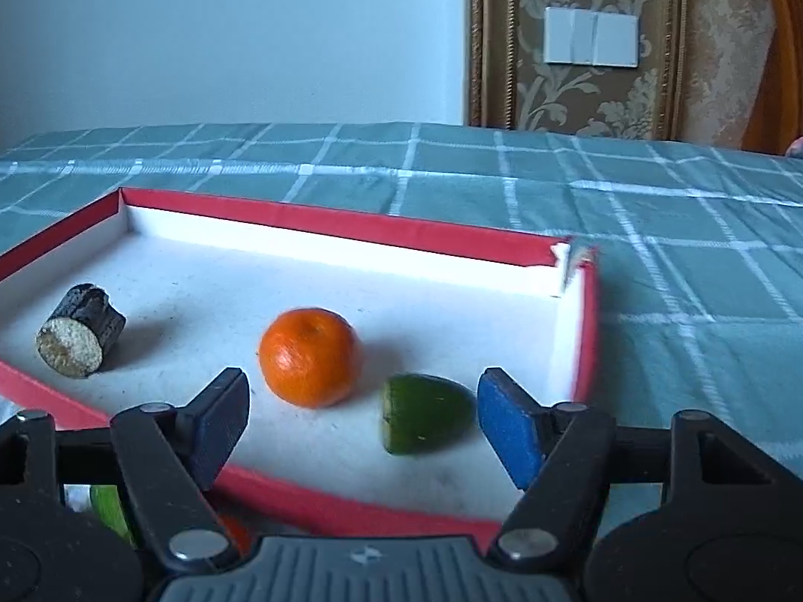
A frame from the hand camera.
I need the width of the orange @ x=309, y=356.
4.2 cm, roughly.
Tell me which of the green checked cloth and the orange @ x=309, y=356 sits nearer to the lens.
The orange.
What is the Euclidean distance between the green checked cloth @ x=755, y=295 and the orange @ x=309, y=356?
Around 28.9 cm, point to point.
